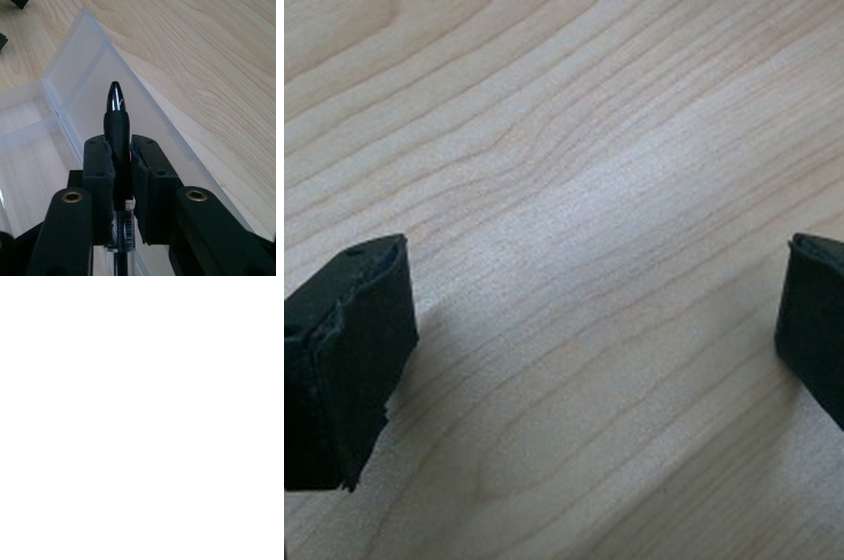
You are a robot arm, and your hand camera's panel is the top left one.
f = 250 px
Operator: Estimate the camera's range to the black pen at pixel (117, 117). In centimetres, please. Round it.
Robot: 10 centimetres
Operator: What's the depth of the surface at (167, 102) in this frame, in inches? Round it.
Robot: 9 inches
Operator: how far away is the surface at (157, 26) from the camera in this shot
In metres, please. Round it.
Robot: 0.29 metres
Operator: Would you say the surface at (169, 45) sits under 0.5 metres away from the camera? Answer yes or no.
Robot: yes
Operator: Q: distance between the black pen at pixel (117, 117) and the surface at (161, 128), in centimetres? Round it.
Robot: 11 centimetres
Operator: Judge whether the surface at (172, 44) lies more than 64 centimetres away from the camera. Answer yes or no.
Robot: no
